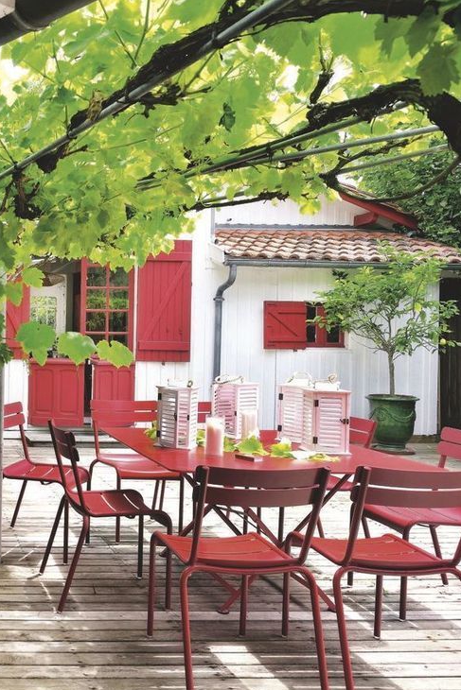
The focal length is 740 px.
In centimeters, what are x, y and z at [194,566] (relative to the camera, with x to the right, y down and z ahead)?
(-14, 86, 290)

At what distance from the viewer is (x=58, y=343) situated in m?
2.94

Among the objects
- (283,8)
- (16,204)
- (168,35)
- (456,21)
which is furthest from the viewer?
(16,204)

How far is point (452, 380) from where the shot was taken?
11.5 metres

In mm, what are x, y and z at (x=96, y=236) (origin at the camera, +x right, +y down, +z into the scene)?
(-531, -428, 2926)

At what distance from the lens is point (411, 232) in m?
11.8

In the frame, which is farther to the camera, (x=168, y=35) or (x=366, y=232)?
(x=366, y=232)

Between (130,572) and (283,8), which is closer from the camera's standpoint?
(283,8)

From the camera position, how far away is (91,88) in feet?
8.38

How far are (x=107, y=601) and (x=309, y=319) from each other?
7210mm

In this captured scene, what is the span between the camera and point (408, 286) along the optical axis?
30.1ft

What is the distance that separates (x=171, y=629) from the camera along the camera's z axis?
11.4 ft

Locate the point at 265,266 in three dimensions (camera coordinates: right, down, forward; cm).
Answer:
(46, -104, 979)

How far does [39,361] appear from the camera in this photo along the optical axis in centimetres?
293

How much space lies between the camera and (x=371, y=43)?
149 cm

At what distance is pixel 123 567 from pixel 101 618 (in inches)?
32.8

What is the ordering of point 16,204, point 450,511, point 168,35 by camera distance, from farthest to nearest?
point 450,511, point 16,204, point 168,35

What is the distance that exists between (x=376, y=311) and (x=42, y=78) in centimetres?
698

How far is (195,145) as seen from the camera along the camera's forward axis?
2578 mm

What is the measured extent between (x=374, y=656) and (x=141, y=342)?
710 centimetres

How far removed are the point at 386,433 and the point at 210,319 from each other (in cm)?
280

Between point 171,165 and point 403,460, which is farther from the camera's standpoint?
point 403,460

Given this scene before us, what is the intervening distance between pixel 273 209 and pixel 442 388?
3.87 m
